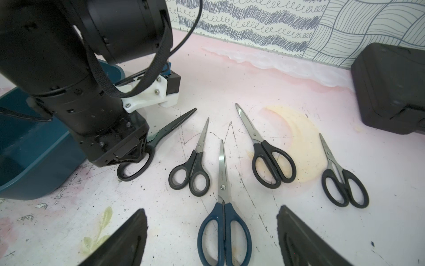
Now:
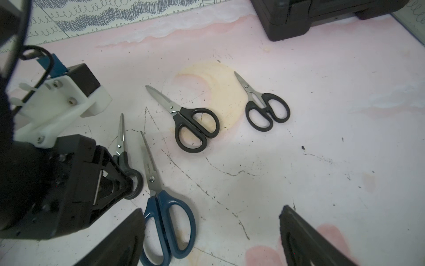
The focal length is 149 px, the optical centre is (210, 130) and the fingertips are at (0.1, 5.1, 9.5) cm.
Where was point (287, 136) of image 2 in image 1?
[358, 223]
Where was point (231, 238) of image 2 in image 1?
out of view
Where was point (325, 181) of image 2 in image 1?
out of view
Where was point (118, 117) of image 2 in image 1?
[205, 118]
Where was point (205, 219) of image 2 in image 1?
[259, 251]
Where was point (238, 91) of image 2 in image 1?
[319, 153]
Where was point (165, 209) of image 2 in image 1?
[229, 221]
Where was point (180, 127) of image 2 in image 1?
[258, 156]
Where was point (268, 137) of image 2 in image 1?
[338, 213]
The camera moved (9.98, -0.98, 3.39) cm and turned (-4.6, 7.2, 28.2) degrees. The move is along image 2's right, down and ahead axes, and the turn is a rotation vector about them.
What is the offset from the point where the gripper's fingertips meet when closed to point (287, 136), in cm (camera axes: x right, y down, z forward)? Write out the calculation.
Same point in image 1: (358, 223)
Lens distortion: small
With the camera's turn undone = (358, 223) rotated by (4.6, -7.2, -28.2) degrees = (341, 134)
Disparity in x = 341 - 287 = 54 px
Pixels from centre = 341 - 210 = 131 px
Depth = (focal length · move right - pixels from centre · move ahead) / disparity = (149 · 9.98 - 131 · 3.39) / 54 = (1487.02 - 444.09) / 54 = 1042.93 / 54 = 19.3 cm
Right of the camera = (x - centre x) · depth / focal length = (287 - 210) · 19.3 / 149 = 10.0 cm
Down from the camera = (y - centre y) · depth / focal length = (136 - 130) · 19.3 / 149 = 0.8 cm
Offset = (right, down, depth) - fingertips = (10.0, 0.8, 19.3) - (0.1, 5.1, 9.5) = (9.9, -4.3, 9.8) cm
Between the fingers? no
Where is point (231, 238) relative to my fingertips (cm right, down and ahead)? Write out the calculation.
Same point in image 1: out of view, so can't triangulate
Estimated depth ≈ 16.1 cm
Right of the camera ≈ 2.3 cm
Down from the camera ≈ 10.9 cm
Offset = (right, down, depth) - fingertips = (2.3, 10.9, 16.1) - (0.1, 5.1, 9.5) = (2.2, 5.8, 6.6) cm
Between the fingers? no
